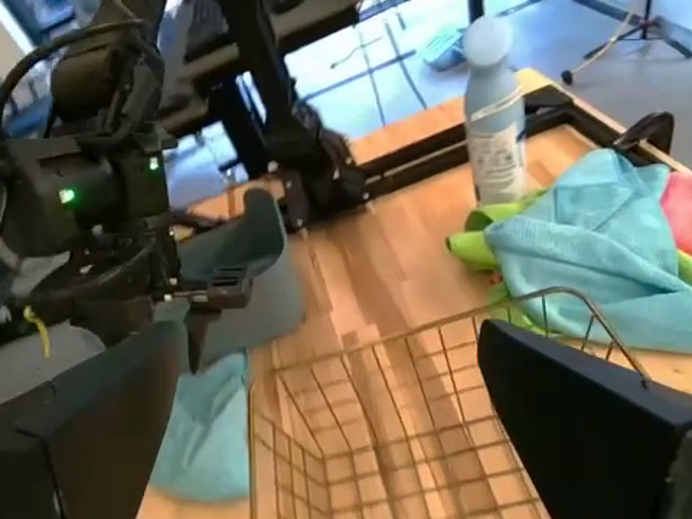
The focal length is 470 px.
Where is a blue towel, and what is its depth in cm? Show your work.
Position in the image: (588, 242)
Opposite edges: (558, 179), (661, 349)
Apparent span = sqrt((661 - 558)**2 + (349 - 179)**2) = 199 px
Real span ~ 19.9 cm
Distance = focal length * real span / apparent span = 470 * 19.9 / 199 = 47.0 cm
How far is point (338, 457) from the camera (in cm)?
46.2
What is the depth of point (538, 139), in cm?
67.7
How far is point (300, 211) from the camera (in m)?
0.73
